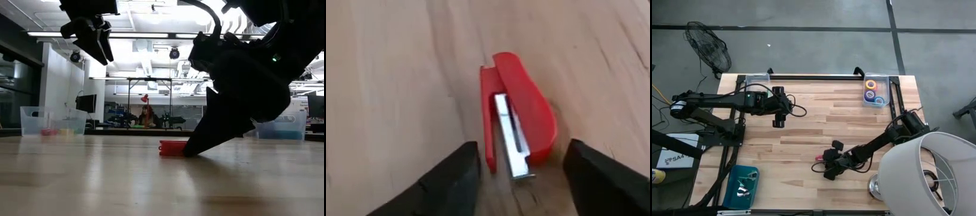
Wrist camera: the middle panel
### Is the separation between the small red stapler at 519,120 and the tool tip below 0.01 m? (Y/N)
N

